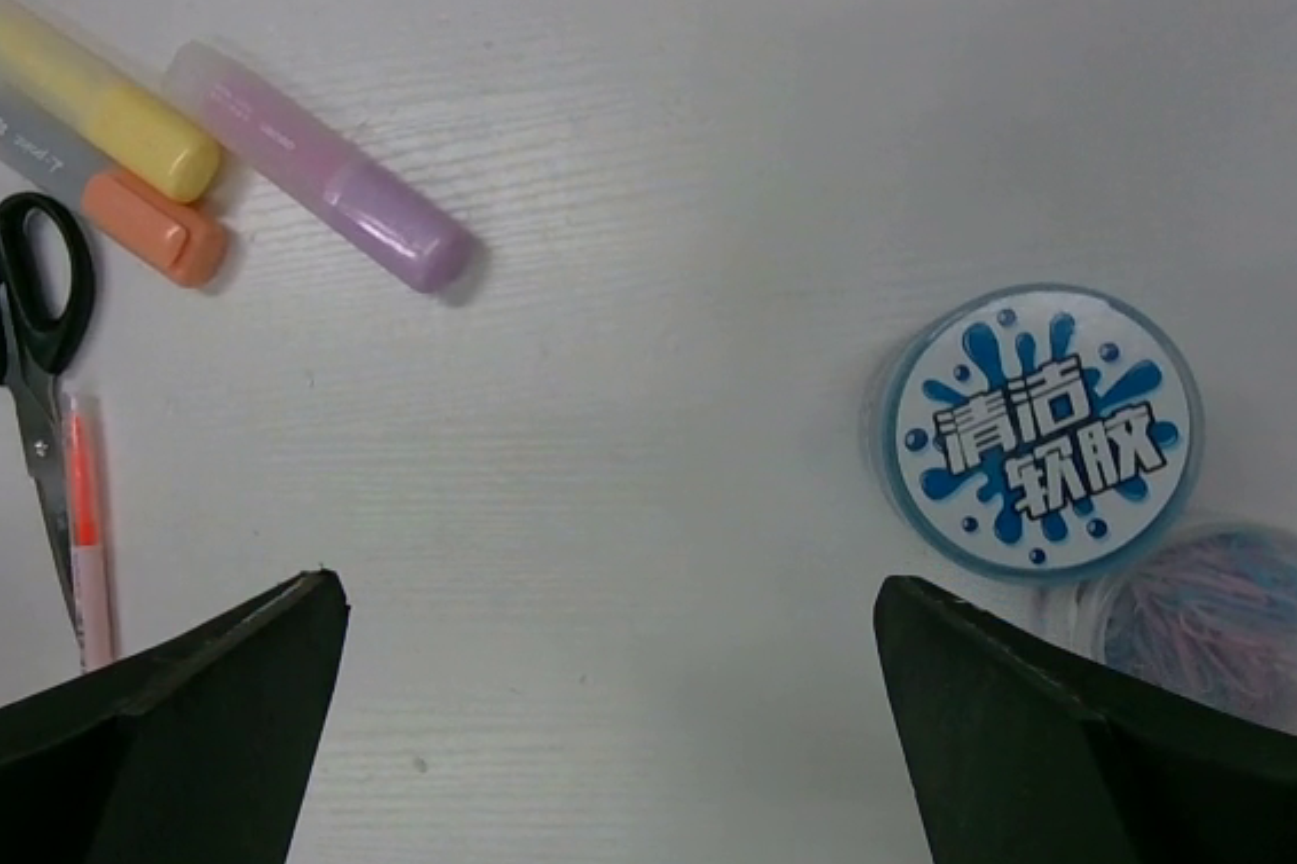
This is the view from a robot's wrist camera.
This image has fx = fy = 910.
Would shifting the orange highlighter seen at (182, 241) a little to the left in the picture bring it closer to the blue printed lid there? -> no
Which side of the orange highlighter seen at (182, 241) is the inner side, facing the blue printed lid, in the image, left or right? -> right
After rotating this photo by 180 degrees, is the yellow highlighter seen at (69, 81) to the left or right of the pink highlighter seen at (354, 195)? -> right
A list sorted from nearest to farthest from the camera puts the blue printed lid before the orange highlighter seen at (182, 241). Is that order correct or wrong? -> correct
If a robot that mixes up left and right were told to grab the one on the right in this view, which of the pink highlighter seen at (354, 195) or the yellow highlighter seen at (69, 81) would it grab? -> the yellow highlighter
